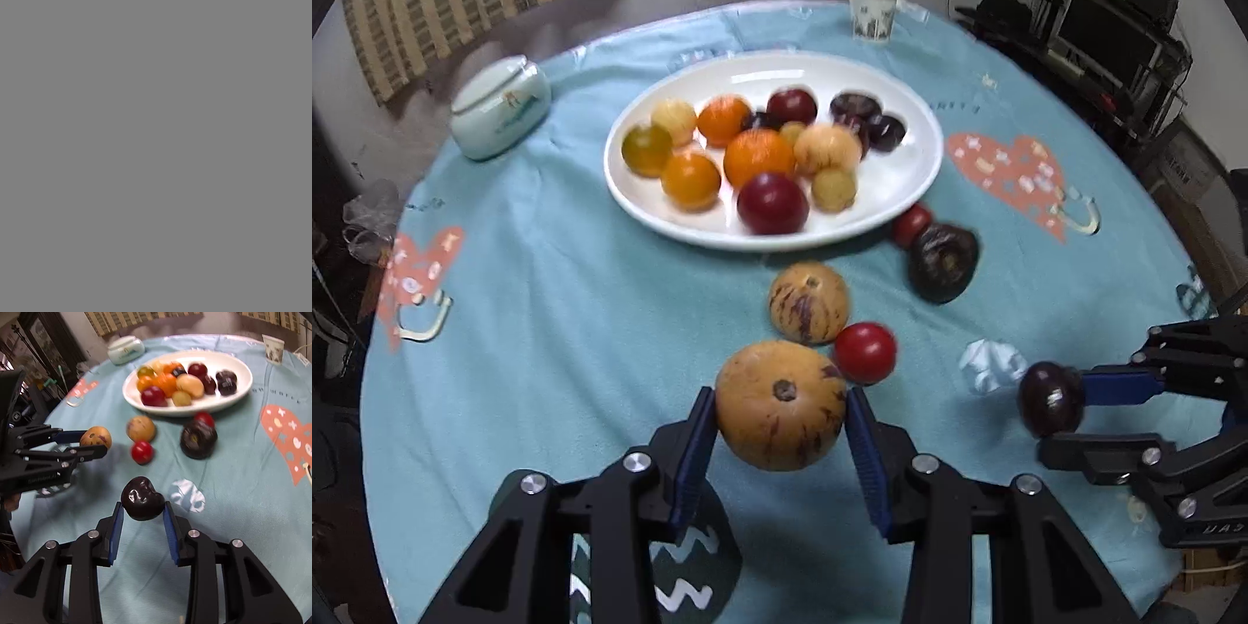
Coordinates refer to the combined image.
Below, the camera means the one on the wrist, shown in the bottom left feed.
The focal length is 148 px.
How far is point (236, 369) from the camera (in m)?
0.201
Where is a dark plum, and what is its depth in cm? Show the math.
Pixel: (142, 502)
Edge pixels: (127, 483), (155, 517)
Span in the image = sqrt((155 - 127)^2 + (517 - 483)^2) = 44 px
Physical span ≈ 3.5 cm
Distance = focal length * physical span / span in the image = 148 * 3.5 / 44 = 11.8 cm
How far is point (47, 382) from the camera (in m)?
1.211
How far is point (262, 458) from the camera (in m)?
0.141
